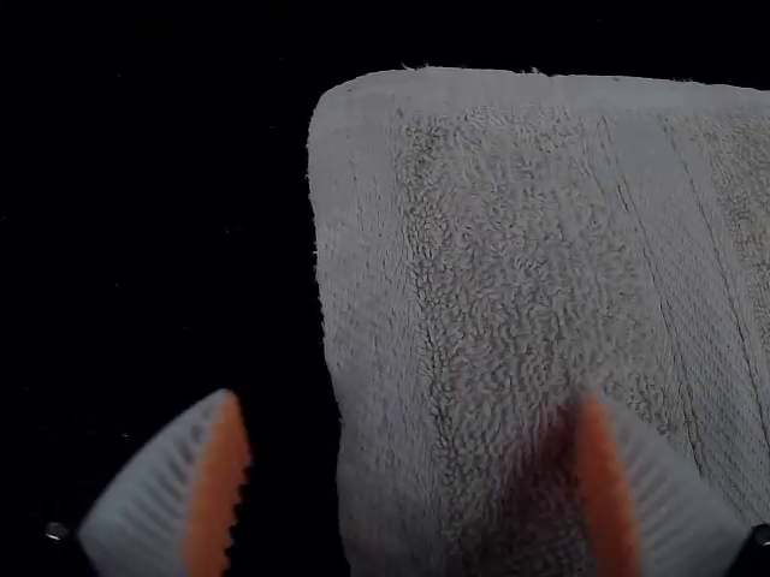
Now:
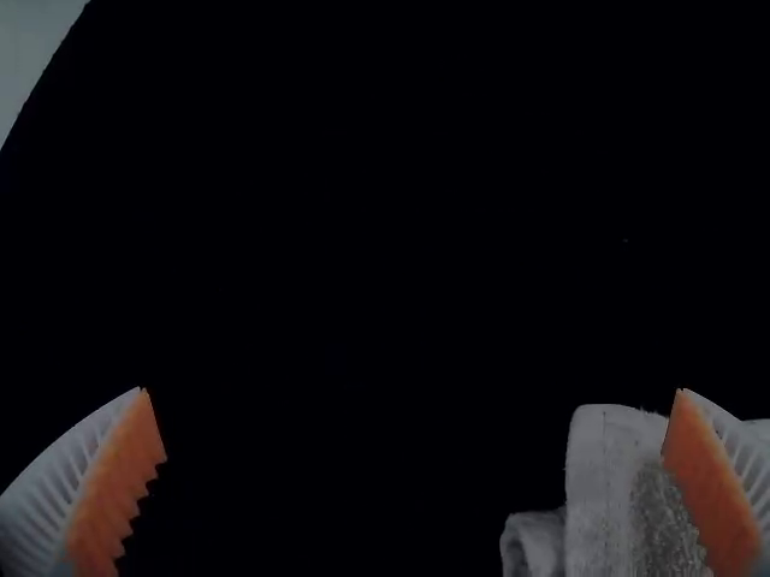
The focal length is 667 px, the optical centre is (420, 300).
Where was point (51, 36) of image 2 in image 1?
out of view
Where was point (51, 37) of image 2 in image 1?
out of view
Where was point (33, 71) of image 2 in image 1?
out of view
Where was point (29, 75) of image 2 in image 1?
out of view
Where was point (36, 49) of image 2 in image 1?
out of view
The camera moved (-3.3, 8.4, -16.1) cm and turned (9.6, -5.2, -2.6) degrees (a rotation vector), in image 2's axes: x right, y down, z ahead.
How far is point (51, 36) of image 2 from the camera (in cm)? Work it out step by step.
In image 1: out of view, so can't triangulate
Estimated depth ≈ 38.3 cm
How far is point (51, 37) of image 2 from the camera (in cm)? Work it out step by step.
In image 1: out of view, so can't triangulate
Estimated depth ≈ 38.2 cm
